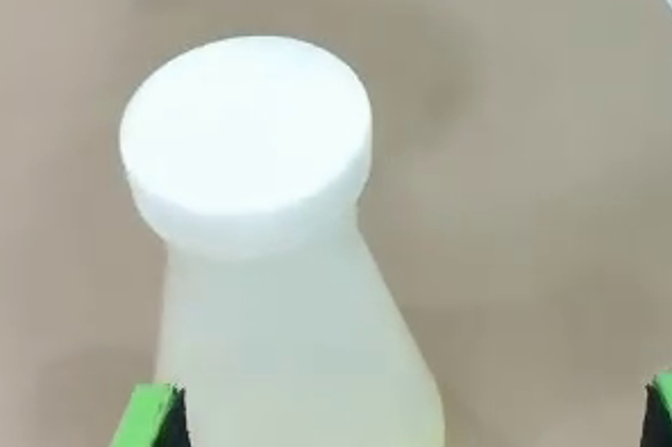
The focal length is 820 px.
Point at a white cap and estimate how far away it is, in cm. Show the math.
Location: (248, 132)
Edges: (130, 184), (369, 104)
Size in the image = √((369 - 130)² + (184 - 104)²) = 252 px
Actual size ≈ 5.0 cm
Distance from the camera = focal length · actual size / size in the image = 820 · 5.0 / 252 = 16.3 cm
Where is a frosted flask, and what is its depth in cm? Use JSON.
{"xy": [314, 407], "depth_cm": 19.8}
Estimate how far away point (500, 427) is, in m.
0.300
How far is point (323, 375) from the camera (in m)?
0.192
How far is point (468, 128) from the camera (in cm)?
40.4
